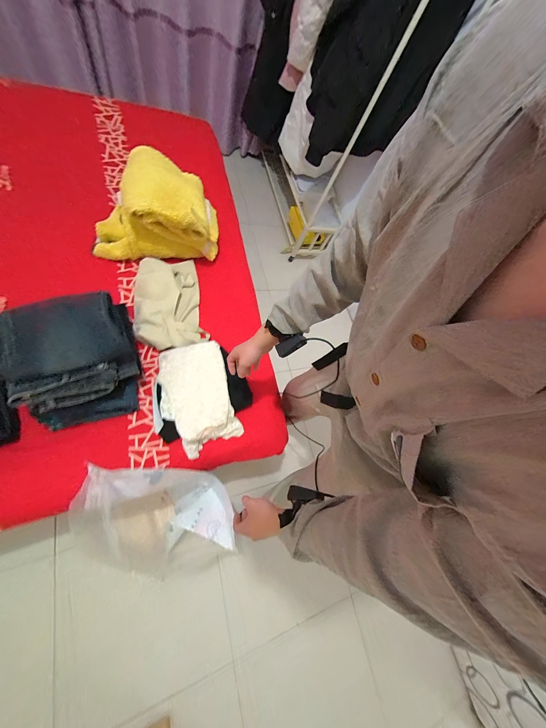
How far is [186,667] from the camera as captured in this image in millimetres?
1022

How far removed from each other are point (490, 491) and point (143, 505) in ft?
4.18

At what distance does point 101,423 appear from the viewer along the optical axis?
0.80m

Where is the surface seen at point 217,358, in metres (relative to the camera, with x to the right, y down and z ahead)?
(-0.193, -0.020, 0.870)

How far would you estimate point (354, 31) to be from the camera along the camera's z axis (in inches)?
42.72

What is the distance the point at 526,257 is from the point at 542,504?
150 mm

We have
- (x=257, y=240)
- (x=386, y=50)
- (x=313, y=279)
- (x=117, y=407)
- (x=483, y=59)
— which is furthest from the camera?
(x=257, y=240)

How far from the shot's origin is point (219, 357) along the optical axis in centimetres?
87.3

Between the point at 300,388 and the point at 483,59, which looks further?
the point at 300,388

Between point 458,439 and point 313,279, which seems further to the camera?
point 313,279

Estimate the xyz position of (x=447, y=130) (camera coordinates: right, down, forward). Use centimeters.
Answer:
(14.4, -19.3, 20.5)

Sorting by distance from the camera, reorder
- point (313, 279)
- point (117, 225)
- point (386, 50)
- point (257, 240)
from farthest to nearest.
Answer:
point (257, 240), point (386, 50), point (117, 225), point (313, 279)

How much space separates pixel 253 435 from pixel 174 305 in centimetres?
56.7

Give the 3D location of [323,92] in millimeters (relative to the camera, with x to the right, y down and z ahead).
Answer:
(251, -1347, 1232)

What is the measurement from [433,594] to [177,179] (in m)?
1.21

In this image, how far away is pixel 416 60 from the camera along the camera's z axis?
1.12 metres

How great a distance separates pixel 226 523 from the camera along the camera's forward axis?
76.8 centimetres

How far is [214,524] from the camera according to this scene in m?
0.83

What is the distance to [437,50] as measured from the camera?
1138 millimetres

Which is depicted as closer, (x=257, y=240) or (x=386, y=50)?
(x=386, y=50)

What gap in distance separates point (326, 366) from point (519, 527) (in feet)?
1.98

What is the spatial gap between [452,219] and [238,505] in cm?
128.2

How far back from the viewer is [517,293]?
6.54 inches
